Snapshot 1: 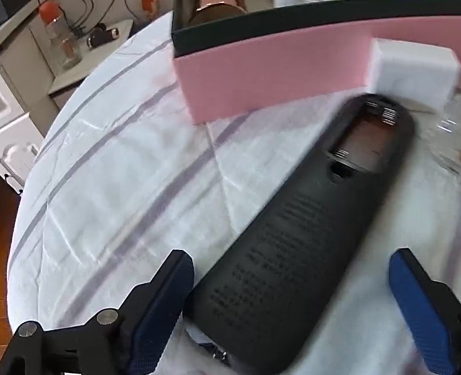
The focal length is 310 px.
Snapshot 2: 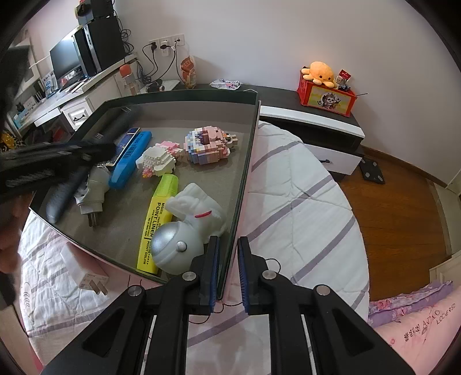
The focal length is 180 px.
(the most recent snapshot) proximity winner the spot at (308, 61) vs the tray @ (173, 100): the tray @ (173, 100)
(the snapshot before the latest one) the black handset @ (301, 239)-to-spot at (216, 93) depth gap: 51 mm
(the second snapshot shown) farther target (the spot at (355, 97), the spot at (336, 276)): the spot at (355, 97)
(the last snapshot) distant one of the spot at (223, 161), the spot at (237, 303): the spot at (223, 161)
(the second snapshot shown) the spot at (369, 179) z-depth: 1024 mm
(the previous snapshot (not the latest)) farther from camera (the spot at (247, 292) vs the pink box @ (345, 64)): the pink box @ (345, 64)
